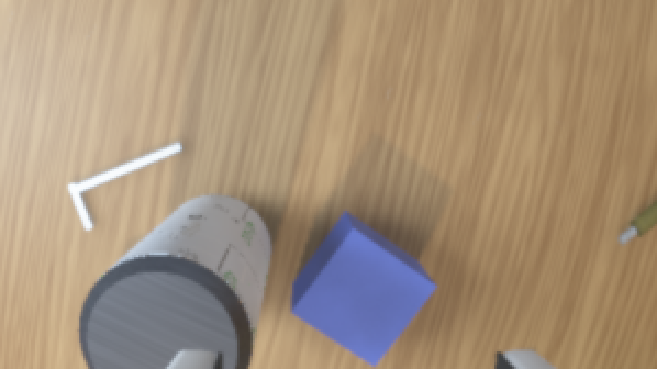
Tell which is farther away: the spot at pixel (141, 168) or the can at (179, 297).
spot at pixel (141, 168)
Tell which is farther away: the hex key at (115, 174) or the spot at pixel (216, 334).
hex key at (115, 174)
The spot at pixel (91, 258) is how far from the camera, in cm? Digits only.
31
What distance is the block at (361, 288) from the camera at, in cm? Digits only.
27
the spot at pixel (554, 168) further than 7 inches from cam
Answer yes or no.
Yes.
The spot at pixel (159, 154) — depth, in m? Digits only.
0.30
